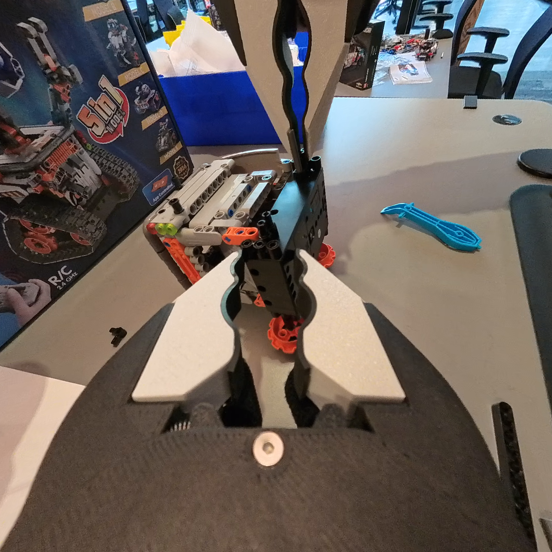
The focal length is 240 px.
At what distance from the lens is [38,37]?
193 millimetres

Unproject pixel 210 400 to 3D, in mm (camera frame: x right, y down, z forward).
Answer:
(-18, 35, 68)

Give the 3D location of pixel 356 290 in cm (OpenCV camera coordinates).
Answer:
(7.4, 1.3, 23.0)

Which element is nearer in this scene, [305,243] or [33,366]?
[305,243]

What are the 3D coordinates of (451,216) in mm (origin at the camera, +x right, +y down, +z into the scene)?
(192, -66, 274)

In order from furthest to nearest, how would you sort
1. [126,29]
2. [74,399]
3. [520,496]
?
[126,29]
[74,399]
[520,496]

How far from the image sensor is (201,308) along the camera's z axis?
9.0 centimetres

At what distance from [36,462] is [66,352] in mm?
84

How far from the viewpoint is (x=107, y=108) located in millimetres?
249

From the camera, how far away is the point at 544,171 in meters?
0.293

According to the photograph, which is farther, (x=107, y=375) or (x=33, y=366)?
(x=33, y=366)

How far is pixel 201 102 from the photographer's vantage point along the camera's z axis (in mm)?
370

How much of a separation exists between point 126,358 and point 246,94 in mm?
398

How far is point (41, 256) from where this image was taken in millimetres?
233

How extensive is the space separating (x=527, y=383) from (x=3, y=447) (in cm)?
37.6

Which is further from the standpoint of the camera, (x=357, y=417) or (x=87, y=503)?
(x=357, y=417)

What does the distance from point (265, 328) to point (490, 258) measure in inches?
8.74

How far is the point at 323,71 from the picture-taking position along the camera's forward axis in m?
0.144

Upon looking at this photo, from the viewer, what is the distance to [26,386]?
200 mm

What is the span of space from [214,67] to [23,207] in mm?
295

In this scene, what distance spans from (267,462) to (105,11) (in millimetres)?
370

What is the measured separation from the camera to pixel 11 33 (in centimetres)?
18.0

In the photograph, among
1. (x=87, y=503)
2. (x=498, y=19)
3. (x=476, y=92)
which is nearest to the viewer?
(x=87, y=503)
